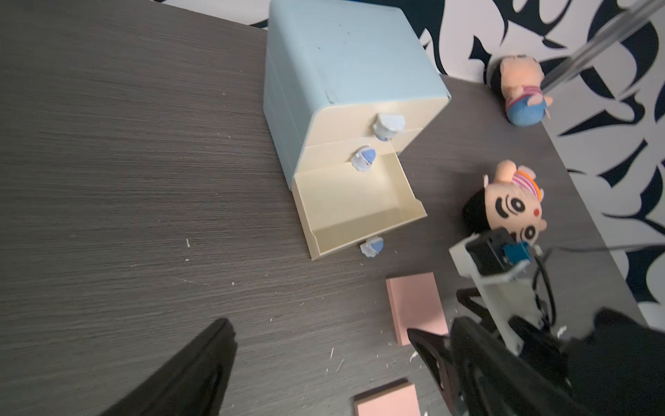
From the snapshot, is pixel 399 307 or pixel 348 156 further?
pixel 399 307

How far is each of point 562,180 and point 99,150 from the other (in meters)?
0.921

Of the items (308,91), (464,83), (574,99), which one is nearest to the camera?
(308,91)

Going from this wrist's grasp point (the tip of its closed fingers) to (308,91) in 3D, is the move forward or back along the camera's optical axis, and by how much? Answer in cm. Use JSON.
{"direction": "forward", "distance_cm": 9.8}

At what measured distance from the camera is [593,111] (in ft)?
2.041

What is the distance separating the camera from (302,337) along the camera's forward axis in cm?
26.7

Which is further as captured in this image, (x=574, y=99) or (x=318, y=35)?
(x=574, y=99)

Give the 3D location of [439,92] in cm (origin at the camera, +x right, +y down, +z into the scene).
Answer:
(10.9, -10.8, 24.8)

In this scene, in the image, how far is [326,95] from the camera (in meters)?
0.192

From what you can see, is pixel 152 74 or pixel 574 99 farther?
pixel 574 99

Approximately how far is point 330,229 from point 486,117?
526mm

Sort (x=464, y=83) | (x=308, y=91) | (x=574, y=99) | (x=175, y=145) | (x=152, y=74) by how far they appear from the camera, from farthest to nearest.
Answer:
1. (x=574, y=99)
2. (x=464, y=83)
3. (x=152, y=74)
4. (x=175, y=145)
5. (x=308, y=91)

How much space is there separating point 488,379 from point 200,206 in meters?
0.303

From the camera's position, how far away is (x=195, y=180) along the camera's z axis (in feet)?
0.960

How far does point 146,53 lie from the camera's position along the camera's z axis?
0.334 m

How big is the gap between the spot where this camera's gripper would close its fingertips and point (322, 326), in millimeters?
206

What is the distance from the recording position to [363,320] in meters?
0.298

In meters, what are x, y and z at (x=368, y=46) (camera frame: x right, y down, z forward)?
(0.031, -0.146, 0.237)

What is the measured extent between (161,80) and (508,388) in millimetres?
448

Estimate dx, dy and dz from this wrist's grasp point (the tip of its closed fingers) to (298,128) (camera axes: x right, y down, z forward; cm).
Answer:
(-3.9, -11.6, 13.3)

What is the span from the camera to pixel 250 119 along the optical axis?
352mm

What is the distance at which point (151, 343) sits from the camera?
223mm

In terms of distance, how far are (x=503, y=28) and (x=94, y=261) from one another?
82.8 centimetres

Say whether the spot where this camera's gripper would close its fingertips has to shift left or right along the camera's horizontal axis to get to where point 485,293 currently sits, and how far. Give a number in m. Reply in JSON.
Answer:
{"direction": "right", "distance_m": 0.130}

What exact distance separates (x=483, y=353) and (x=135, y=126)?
0.396 metres

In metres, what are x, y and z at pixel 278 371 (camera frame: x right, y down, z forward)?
(-0.063, 0.172, 0.248)

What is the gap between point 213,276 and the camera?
0.261m
